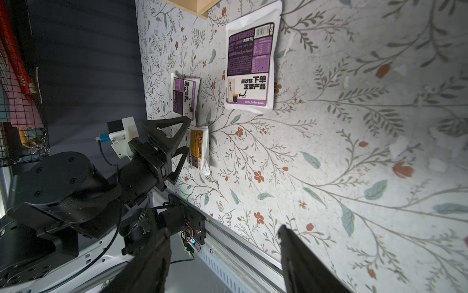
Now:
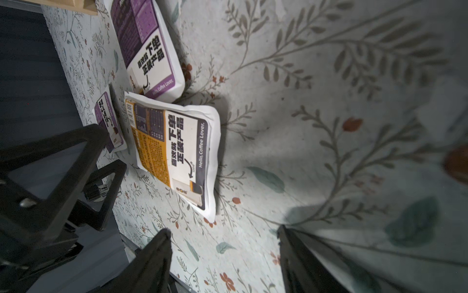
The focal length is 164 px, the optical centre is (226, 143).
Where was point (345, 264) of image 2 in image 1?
[341, 206]
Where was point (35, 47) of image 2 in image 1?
[121, 10]
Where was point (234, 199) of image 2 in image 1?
[284, 167]
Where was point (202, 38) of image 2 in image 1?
[295, 75]
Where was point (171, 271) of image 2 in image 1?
[205, 211]
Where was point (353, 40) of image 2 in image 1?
[374, 110]
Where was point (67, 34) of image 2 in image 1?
[160, 13]
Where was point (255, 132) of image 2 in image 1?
[312, 134]
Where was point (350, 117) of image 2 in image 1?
[363, 140]
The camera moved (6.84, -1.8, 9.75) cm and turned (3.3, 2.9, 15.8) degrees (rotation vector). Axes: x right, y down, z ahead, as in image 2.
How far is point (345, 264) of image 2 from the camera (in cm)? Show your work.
In image 1: (341, 206)
Lens distortion: small, but non-square pixels can throw off triangulation
Estimated depth ≈ 8.3 cm
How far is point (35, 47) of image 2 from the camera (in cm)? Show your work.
In image 1: (121, 10)
Lens distortion: small, but non-square pixels can throw off triangulation
Estimated depth ≈ 50.2 cm
